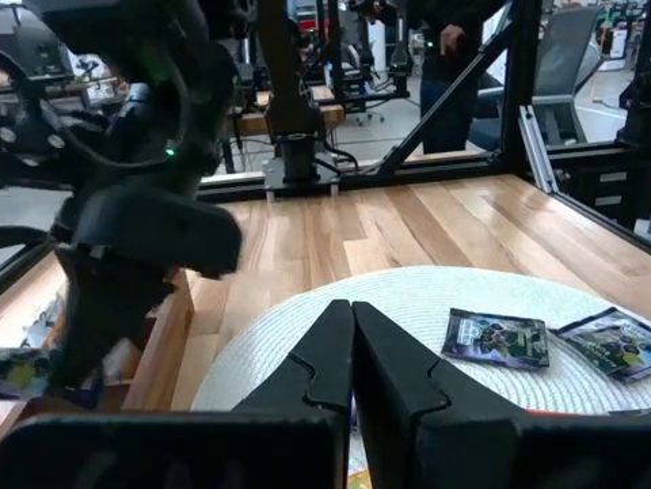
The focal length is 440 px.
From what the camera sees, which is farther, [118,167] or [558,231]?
[558,231]

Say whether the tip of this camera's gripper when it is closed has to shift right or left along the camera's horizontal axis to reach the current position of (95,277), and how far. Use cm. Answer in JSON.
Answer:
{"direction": "left", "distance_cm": 12.4}

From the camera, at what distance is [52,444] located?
0.106 ft

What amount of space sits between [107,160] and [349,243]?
360mm

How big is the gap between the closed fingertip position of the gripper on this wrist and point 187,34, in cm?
18.2

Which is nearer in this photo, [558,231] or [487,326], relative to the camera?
[487,326]

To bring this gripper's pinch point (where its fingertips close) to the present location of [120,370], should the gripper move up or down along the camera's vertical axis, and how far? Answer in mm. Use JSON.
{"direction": "down", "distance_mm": 71}

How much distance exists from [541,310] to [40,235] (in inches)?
24.88

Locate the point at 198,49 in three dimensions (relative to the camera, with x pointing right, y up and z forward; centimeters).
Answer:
(-6.8, 10.3, 23.2)

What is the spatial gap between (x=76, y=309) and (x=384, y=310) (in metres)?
0.264

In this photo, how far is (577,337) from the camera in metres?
0.345

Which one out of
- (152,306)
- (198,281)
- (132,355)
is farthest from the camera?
(198,281)

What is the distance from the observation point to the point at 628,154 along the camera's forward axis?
0.720 metres

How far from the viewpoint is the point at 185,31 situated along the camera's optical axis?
0.215 m

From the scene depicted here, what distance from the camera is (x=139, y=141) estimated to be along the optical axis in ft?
0.765

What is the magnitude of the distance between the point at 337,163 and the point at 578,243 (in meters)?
0.403

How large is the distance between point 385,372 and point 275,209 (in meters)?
0.624

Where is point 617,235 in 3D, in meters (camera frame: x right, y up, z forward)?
(0.337, 0.010, 0.508)

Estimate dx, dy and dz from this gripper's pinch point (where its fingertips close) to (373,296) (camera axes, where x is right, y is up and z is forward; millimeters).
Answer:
(38, -31, 321)

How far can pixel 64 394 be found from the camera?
0.227 metres

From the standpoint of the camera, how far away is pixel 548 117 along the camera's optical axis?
1742mm

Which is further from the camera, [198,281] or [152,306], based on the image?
[198,281]

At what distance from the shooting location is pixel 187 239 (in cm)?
17.9

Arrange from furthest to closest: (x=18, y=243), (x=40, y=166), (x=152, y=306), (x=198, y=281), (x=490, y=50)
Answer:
(x=490, y=50) → (x=18, y=243) → (x=198, y=281) → (x=152, y=306) → (x=40, y=166)

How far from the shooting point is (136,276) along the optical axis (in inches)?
8.89

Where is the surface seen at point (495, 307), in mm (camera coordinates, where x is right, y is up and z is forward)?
(153, -57, 396)

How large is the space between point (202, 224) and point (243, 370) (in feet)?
0.654
